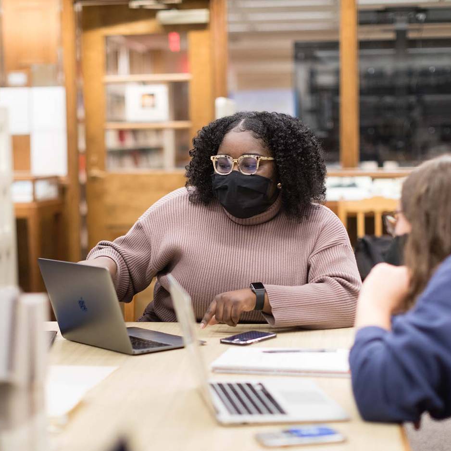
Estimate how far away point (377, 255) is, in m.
3.916
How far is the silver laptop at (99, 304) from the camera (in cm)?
196.8
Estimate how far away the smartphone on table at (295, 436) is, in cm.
128.6
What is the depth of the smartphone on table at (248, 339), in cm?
204.1
